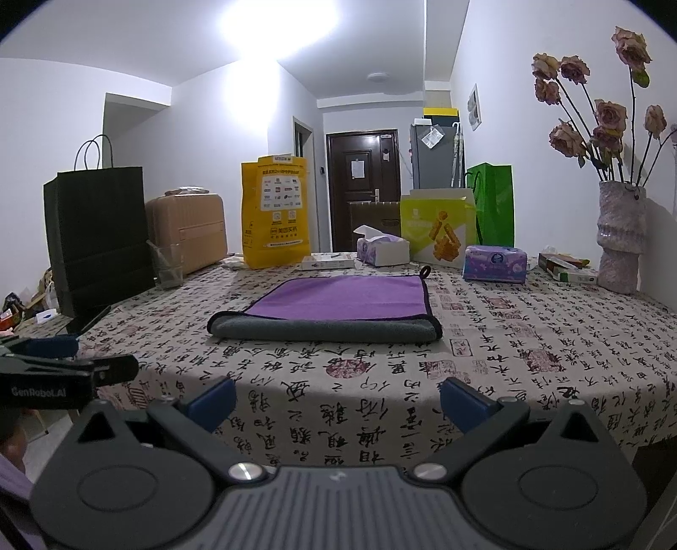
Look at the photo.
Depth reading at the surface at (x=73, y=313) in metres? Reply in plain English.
Around 0.50 metres.
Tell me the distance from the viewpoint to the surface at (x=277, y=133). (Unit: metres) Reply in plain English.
Roughly 3.10 metres.
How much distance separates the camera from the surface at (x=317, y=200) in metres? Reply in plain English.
It's 4.71 metres away.
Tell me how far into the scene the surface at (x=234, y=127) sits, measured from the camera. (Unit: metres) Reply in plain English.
Estimated at 2.85 metres.
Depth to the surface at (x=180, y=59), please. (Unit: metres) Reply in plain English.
I'd estimate 2.25 metres.
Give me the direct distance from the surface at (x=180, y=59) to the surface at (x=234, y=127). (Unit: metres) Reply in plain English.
My estimate is 1.10 metres.
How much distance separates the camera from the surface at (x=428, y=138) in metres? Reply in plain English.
Looks like 2.97 metres.
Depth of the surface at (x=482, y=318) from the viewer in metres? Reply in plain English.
Depth: 0.41 metres.
